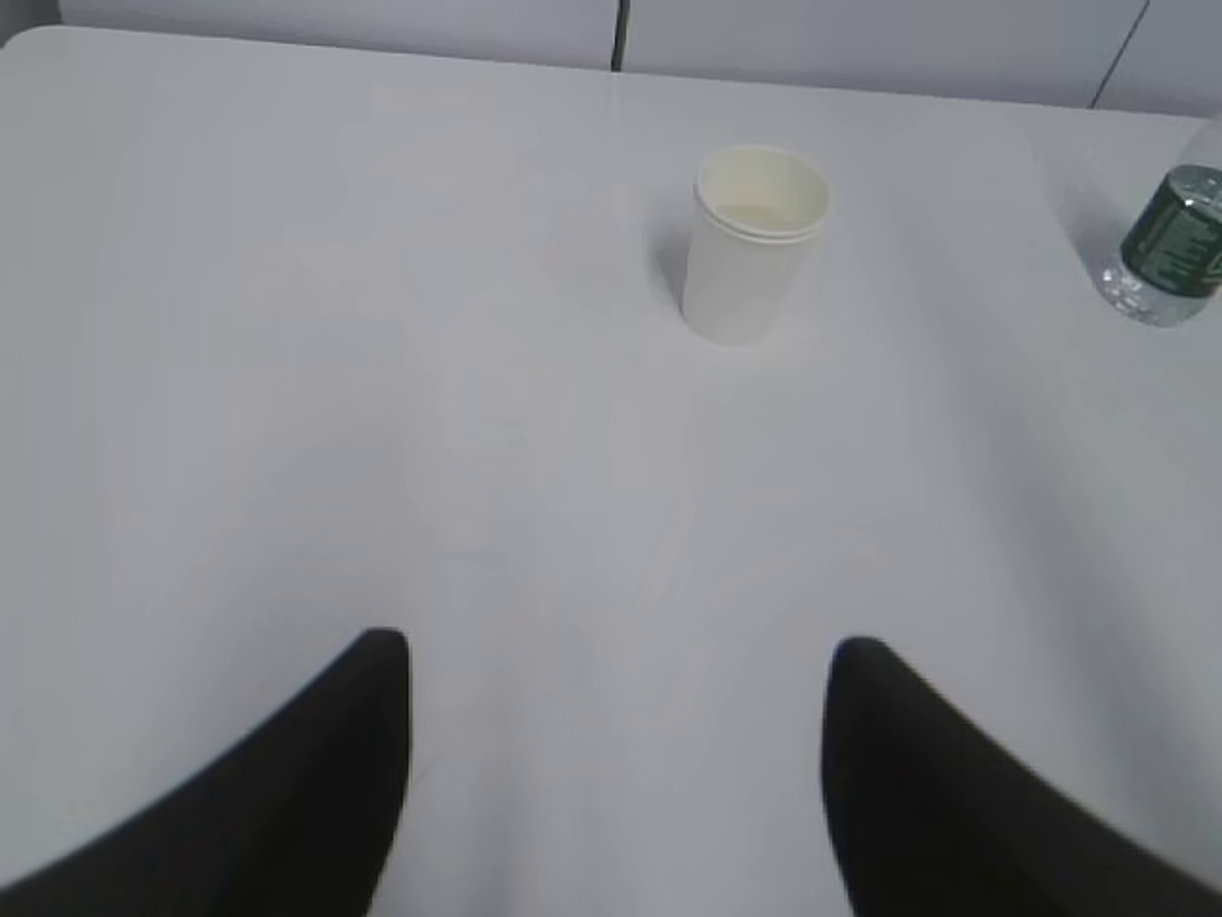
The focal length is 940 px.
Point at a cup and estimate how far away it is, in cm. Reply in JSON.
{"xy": [760, 201], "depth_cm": 50.8}
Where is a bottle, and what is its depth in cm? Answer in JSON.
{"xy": [1165, 272], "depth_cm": 52.5}
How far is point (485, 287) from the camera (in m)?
0.51
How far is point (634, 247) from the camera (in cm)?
54.5
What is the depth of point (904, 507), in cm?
44.3
